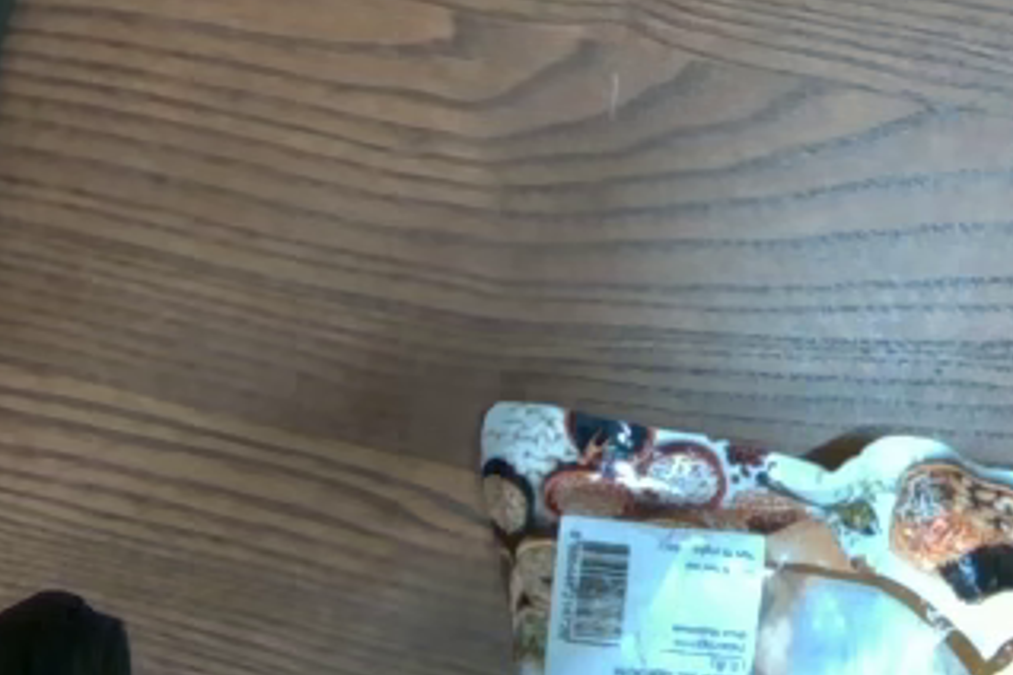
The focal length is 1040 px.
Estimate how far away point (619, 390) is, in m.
0.278
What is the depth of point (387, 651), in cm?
27.6
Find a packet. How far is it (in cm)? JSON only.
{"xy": [788, 619], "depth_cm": 24.6}
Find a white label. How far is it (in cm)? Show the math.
Pixel: (654, 587)
Edge pixels: (551, 602), (757, 623)
Size in the image = √((757 - 551)² + (623 - 602)²) = 207 px
True size ≈ 4.9 cm
Depth = focal length × true size / size in the image = 1040 × 4.9 / 207 = 24.6 cm
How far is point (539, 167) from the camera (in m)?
0.284
